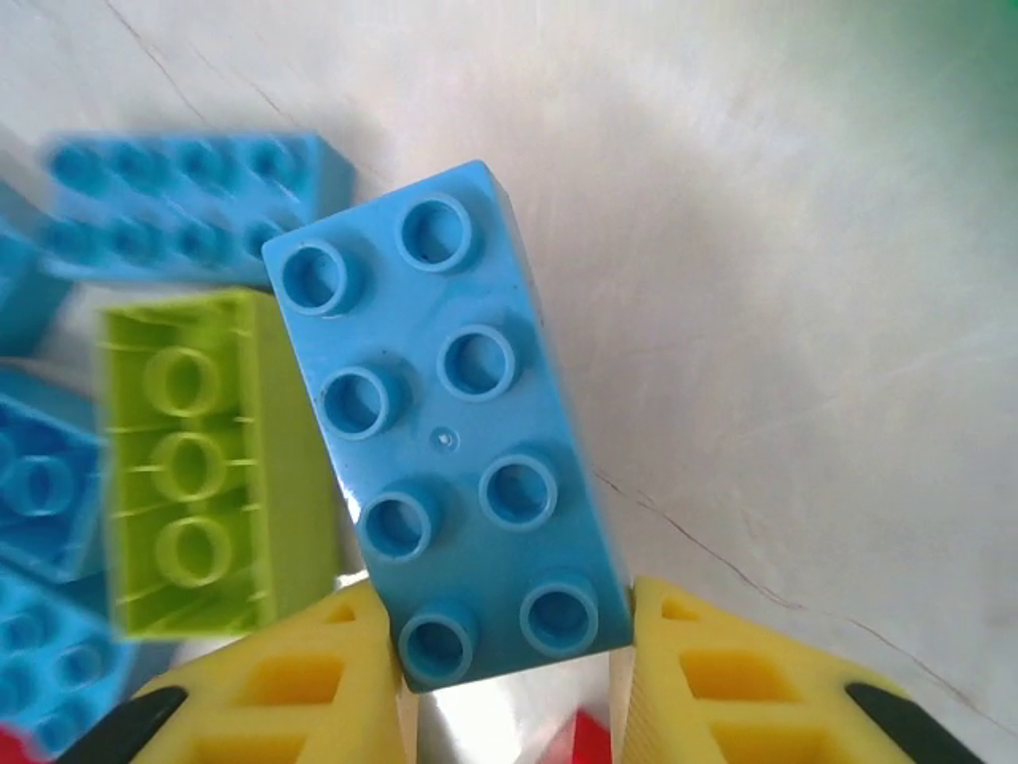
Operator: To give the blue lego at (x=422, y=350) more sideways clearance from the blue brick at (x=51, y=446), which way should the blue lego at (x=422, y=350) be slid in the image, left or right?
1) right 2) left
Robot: 1
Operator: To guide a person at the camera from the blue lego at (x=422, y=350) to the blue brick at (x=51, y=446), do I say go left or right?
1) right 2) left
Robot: 2
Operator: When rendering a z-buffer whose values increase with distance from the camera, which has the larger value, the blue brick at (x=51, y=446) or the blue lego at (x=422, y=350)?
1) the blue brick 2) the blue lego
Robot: 1
